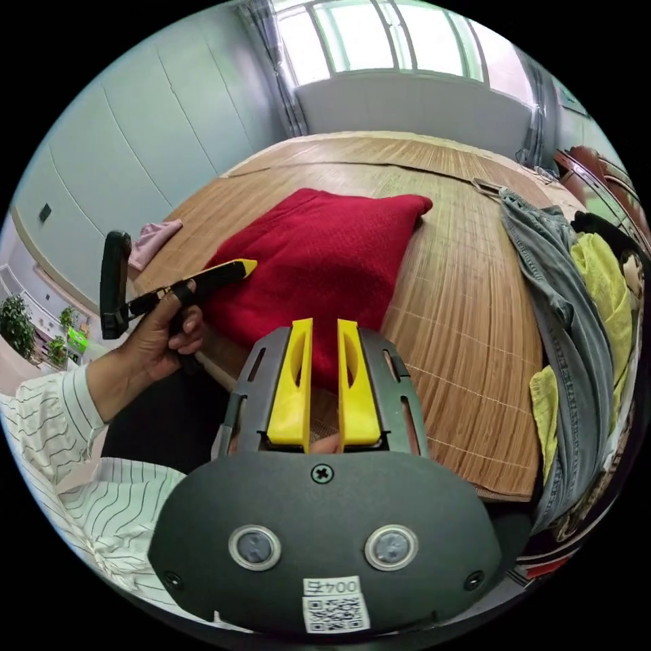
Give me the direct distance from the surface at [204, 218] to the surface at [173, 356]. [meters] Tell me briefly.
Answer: Approximately 0.645 m.
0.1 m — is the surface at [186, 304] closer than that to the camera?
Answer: No
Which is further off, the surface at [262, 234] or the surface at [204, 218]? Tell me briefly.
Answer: The surface at [204, 218], by depth.
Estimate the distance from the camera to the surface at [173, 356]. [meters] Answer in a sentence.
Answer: I'd say 0.216 m.
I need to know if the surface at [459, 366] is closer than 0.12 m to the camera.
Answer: No
